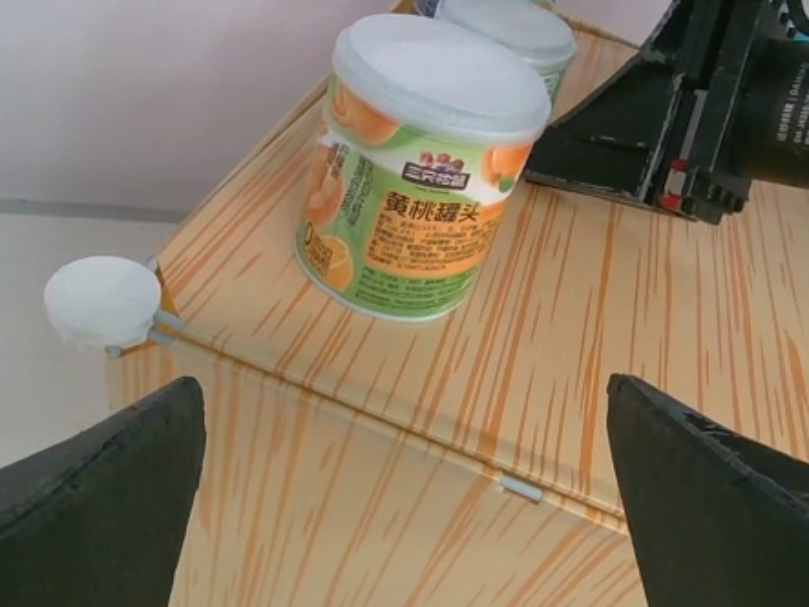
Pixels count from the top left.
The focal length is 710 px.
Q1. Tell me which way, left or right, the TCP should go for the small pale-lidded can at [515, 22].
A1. Right.

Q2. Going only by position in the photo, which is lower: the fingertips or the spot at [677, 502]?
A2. The spot at [677, 502].

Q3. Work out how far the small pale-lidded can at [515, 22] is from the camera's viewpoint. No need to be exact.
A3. ~32 centimeters.

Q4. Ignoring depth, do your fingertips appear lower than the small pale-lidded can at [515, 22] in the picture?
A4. Yes.

